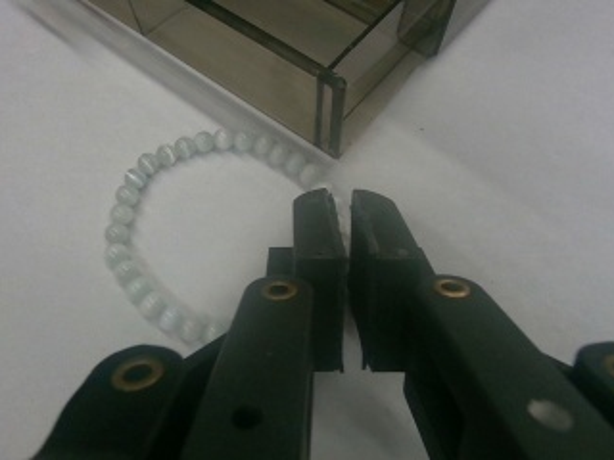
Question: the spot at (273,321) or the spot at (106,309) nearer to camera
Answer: the spot at (273,321)

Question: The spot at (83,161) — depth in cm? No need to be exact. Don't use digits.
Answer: twelve centimetres

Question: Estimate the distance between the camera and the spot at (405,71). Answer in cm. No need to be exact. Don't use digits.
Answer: thirteen centimetres

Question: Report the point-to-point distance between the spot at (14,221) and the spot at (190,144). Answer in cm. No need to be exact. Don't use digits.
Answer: five centimetres

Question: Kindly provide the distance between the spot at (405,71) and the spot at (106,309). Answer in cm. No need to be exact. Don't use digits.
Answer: eleven centimetres

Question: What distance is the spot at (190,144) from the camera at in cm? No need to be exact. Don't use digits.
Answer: twelve centimetres

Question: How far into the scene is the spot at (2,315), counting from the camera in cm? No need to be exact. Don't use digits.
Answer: ten centimetres

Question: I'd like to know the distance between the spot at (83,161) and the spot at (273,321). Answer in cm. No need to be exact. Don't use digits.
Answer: nine centimetres

